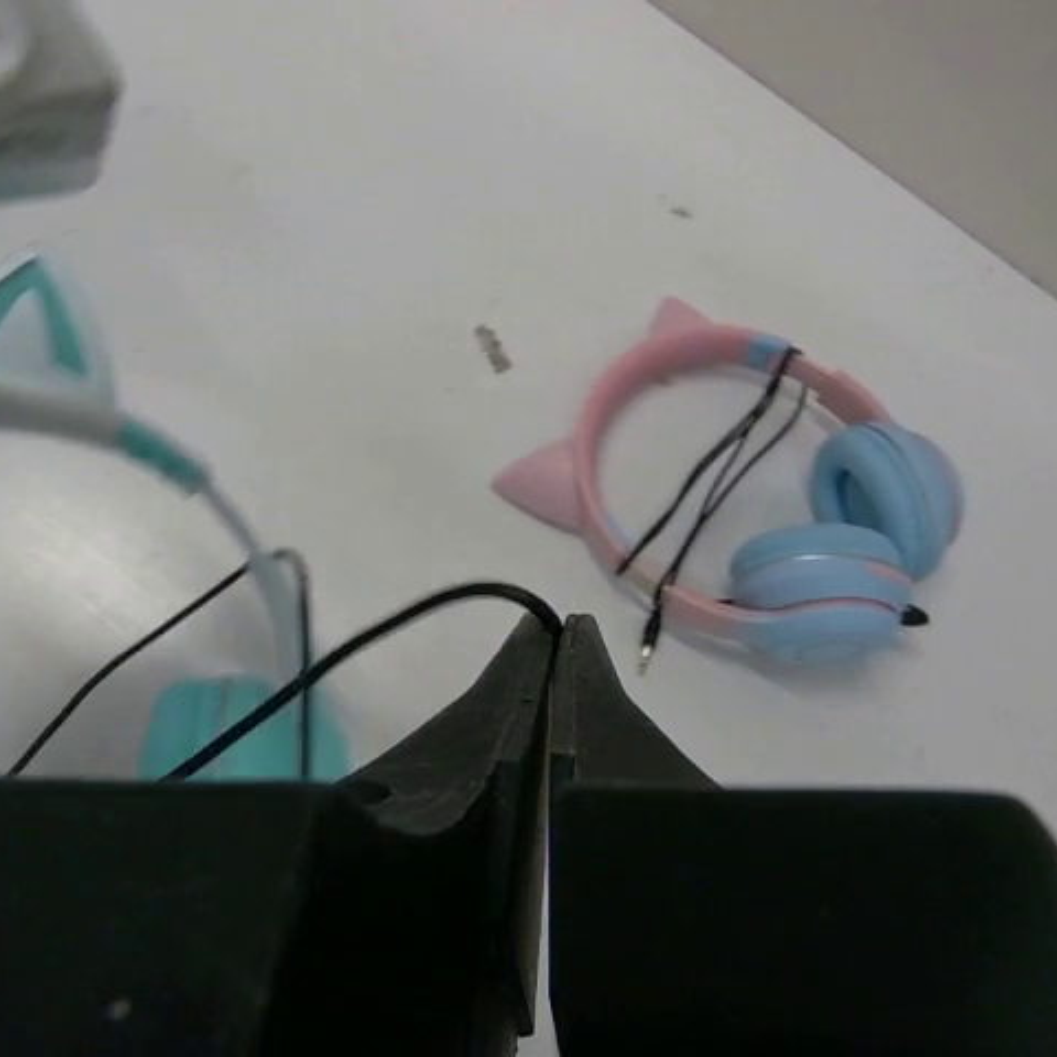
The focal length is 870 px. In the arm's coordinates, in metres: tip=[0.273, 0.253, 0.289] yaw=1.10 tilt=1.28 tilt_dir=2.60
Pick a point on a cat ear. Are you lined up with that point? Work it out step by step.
Cat ear: pixel (23, 329)
Going straight down, the gripper lands at: (447, 790)
Error right in the image ≈ -0.138 m
Error up in the image ≈ 0.102 m
Image right, in the arm's axes = (cos(yaw), sin(yaw)) = (cos(1.10), sin(1.10)) = (0.454, 0.891)
Image up, in the arm's axes = (-sin(yaw), cos(yaw)) = (-0.891, 0.454)
Move = error right × image right + error up × image up = -0.138 × (0.454, 0.891) + 0.102 × (-0.891, 0.454) = (-0.154, -0.077) m
Goal = tip + move = (0.273, 0.253) + (-0.154, -0.077) = (0.119, 0.176) m
Length of the move = √((-0.154)² + (-0.077)²) = 0.172 m
Lined up (within 0.02 m)? 0.172 ≥ 0.02, so no
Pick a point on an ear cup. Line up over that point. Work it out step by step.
Ear cup: pixel (877, 478)
Going straight down, the gripper lands at: (447, 790)
Error right in the image ≈ 0.198 m
Error up in the image ≈ 0.150 m
Image right, in the arm's axes = (cos(yaw), sin(yaw)) = (cos(1.10), sin(1.10)) = (0.454, 0.891)
Image up, in the arm's axes = (-sin(yaw), cos(yaw)) = (-0.891, 0.454)
Move = error right × image right + error up × image up = 0.198 × (0.454, 0.891) + 0.150 × (-0.891, 0.454) = (-0.044, 0.245) m
Goal = tip + move = (0.273, 0.253) + (-0.044, 0.245) = (0.229, 0.498) m
Length of the move = √((-0.044)² + 0.245²) = 0.249 m
Already lined up (within 0.02 m)? 0.249 ≥ 0.02, so no
